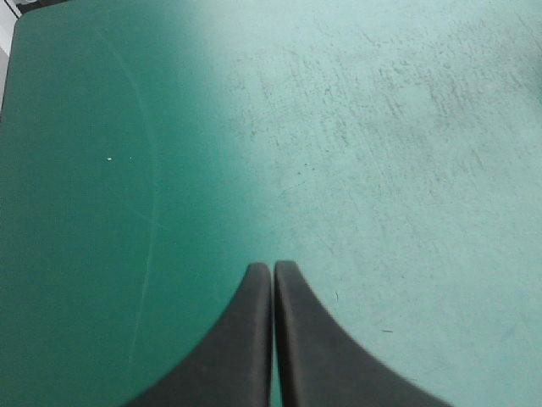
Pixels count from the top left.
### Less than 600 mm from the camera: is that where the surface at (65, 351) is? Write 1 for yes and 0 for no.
1

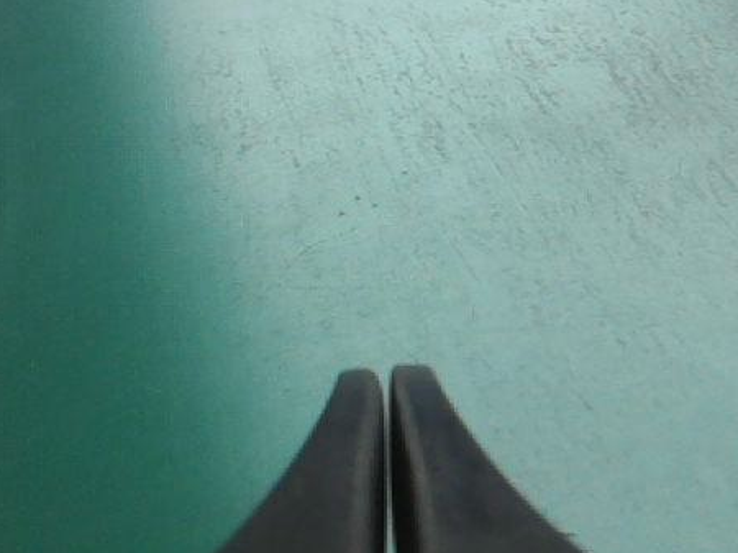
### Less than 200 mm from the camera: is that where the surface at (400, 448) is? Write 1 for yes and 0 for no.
1

